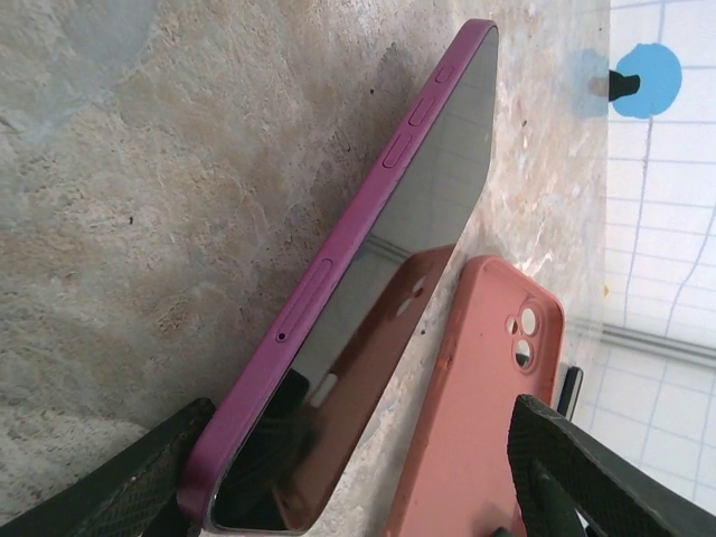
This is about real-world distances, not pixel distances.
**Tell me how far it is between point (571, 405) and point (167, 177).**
The distance of point (571, 405) from point (167, 177) is about 61.1 centimeters.

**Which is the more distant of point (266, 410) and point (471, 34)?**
Seen from the camera, of point (266, 410) and point (471, 34) the further one is point (471, 34).

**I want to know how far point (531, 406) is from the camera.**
Point (531, 406) has a depth from the camera of 8.5 centimeters.

